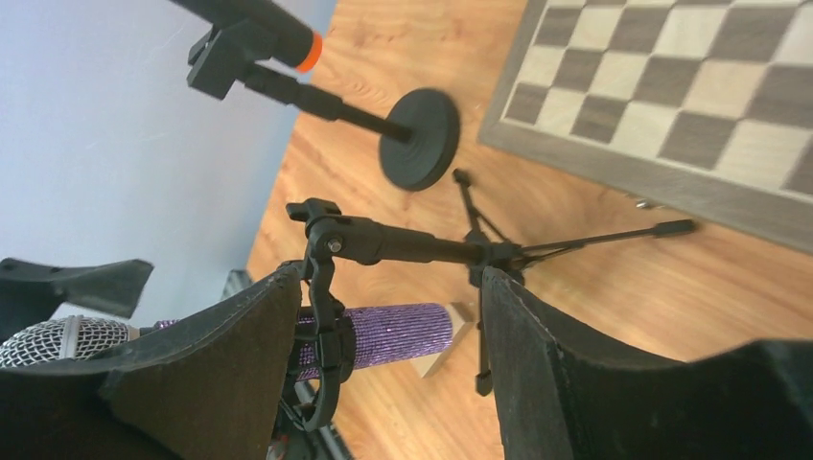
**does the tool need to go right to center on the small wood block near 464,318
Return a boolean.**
True

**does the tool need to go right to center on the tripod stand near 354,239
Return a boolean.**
False

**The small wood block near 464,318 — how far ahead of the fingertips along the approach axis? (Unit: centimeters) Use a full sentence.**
Measured along the approach axis, the fingertips are short of the small wood block near 464,318 by 8.7 cm.

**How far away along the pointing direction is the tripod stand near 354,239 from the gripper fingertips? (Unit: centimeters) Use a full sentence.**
Along the gripper's pointing direction, the tripod stand near 354,239 lies ahead of the fingertips by 4.4 cm.

